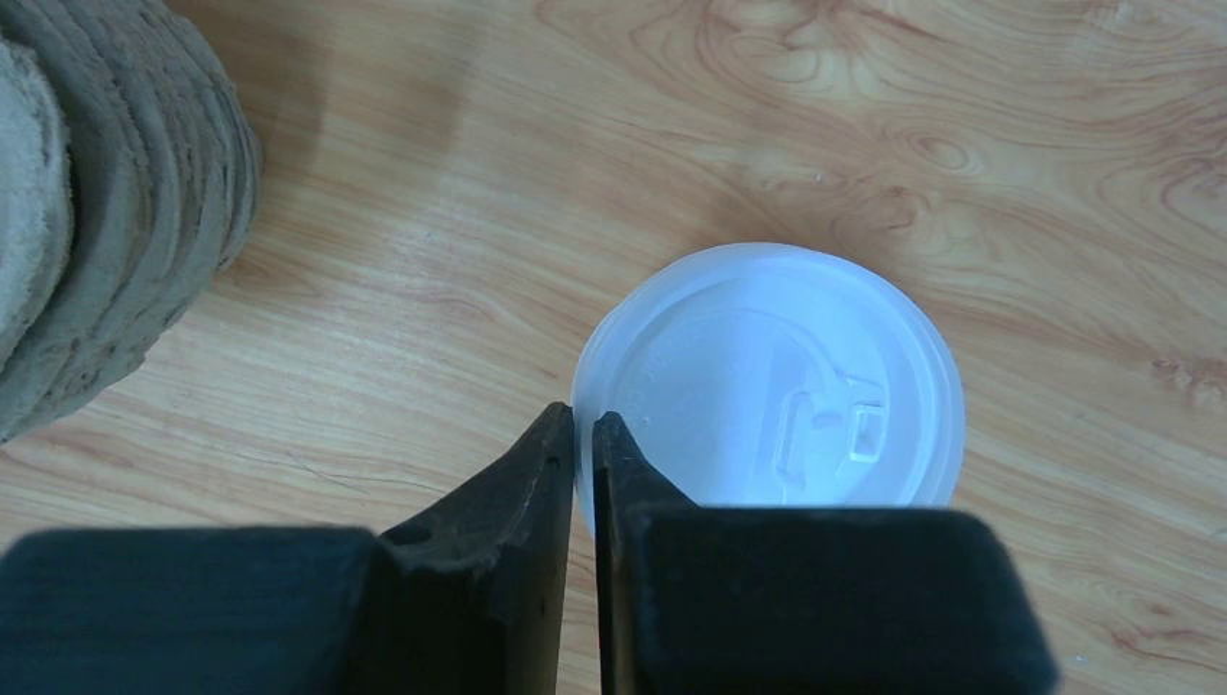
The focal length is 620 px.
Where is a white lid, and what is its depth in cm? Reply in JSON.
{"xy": [769, 362], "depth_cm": 16.1}
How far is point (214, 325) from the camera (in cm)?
18.2
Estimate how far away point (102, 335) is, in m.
0.112
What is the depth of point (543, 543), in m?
0.096
